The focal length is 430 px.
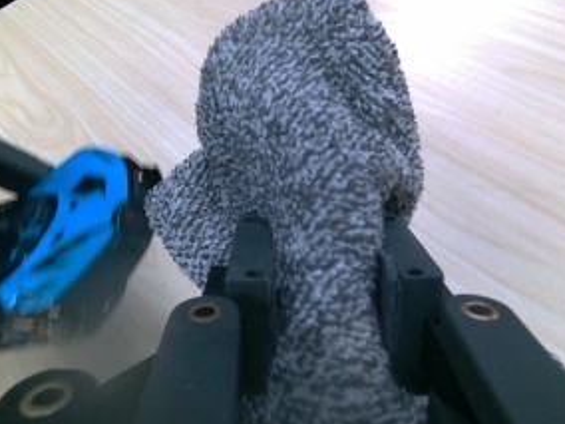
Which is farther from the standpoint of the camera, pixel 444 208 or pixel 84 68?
pixel 84 68

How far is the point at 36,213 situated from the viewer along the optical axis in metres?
0.15

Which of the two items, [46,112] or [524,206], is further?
[46,112]

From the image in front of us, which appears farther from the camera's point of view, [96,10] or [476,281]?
[96,10]

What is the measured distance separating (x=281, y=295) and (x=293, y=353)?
0.01 m

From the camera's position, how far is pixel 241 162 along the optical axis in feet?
0.32

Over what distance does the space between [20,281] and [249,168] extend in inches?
3.25

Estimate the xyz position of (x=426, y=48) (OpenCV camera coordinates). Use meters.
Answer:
(0.102, -0.116, 0.308)

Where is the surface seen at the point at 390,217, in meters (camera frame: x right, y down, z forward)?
(0.025, 0.001, 0.100)

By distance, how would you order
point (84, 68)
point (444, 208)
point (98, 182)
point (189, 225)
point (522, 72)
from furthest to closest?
point (84, 68) > point (522, 72) > point (444, 208) > point (98, 182) > point (189, 225)

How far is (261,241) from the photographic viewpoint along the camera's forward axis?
89mm

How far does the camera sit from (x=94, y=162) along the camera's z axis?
14.8cm

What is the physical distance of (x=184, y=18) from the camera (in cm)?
37.2

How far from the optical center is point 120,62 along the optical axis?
0.35 m

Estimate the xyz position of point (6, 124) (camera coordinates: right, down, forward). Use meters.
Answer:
(-0.217, -0.069, 0.335)

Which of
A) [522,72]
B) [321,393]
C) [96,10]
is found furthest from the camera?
[96,10]

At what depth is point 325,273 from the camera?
0.08 meters

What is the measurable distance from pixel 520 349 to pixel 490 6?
33.4cm

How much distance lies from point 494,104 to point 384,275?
239 millimetres

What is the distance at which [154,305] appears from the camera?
0.23 m

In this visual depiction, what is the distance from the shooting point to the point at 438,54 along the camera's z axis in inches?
11.97

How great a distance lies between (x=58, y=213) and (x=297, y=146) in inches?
3.69

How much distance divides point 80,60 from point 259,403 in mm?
368
